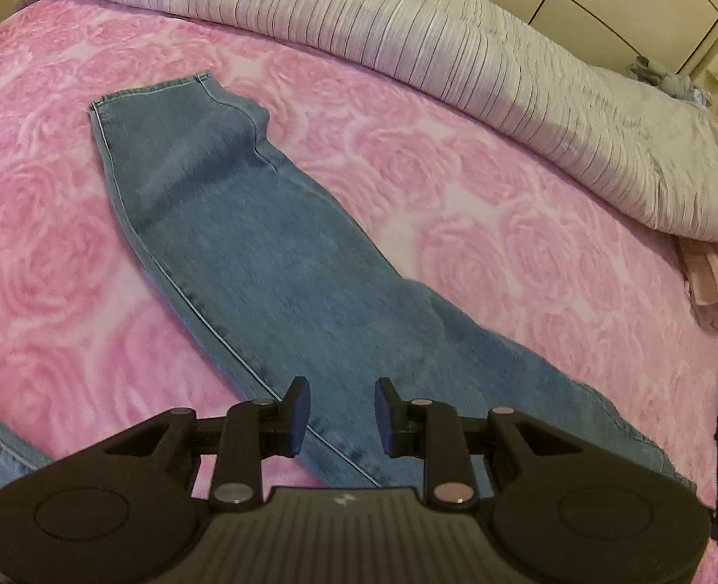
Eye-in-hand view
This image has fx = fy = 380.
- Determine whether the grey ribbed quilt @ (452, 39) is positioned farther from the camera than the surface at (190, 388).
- Yes
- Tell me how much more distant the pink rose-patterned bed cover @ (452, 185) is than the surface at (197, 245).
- 5.4 in
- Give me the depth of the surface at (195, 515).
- 2.0 in
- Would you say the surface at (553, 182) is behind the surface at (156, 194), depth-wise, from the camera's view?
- Yes
